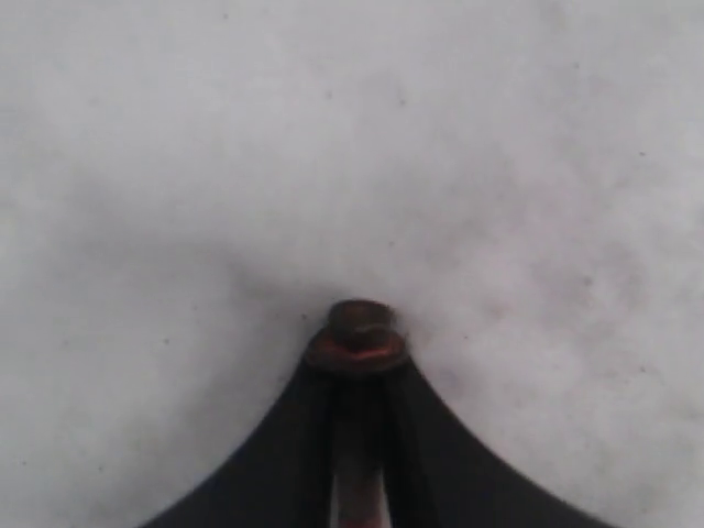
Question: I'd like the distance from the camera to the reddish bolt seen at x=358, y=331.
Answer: I'd estimate 107 mm.

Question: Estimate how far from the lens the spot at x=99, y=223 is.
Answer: Maybe 113 mm.

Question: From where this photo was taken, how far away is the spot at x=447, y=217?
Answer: I'd estimate 118 mm.

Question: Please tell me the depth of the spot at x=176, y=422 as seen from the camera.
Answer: 122 mm, roughly.

